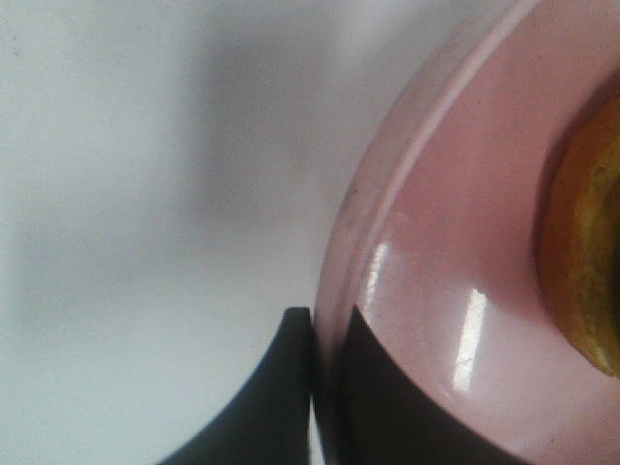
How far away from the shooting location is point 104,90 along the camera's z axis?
0.141 metres

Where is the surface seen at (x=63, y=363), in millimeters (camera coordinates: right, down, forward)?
(-80, 48, 159)

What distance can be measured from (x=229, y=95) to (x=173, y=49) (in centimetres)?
2.1

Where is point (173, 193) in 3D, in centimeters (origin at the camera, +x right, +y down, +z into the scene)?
(-4.4, -0.7, 15.8)

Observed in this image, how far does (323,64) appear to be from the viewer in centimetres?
16.7

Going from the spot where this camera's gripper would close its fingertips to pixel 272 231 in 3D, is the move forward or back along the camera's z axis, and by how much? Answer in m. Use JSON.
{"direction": "forward", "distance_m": 0.056}

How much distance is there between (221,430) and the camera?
0.215 feet

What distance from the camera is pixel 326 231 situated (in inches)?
7.34

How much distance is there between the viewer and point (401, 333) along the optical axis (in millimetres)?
128

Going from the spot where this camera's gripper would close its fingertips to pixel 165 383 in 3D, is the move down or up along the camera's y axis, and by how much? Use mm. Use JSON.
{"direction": "down", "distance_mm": 30}

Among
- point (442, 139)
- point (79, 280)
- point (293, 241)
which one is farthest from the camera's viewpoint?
point (293, 241)

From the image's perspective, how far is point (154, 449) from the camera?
181mm

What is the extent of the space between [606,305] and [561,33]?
0.073m

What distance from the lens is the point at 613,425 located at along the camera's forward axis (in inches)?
6.50

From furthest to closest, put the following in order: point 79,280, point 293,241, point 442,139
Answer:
point 293,241
point 79,280
point 442,139

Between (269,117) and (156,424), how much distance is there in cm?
11.9

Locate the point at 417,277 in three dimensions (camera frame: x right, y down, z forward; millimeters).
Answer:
(28, 17, 127)

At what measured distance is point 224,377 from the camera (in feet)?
0.609

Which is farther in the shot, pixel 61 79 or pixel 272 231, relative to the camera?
pixel 272 231

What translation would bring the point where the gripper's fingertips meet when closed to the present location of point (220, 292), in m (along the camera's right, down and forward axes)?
(-0.033, -0.003, 0.054)

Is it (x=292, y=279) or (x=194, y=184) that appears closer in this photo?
(x=194, y=184)

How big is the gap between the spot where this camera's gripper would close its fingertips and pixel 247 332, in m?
0.070

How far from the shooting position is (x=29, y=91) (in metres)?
0.133

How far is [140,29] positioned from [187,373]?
0.387 feet

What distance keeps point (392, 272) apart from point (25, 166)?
0.106 meters

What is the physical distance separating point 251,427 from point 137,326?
111 millimetres

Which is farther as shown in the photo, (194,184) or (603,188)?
(194,184)
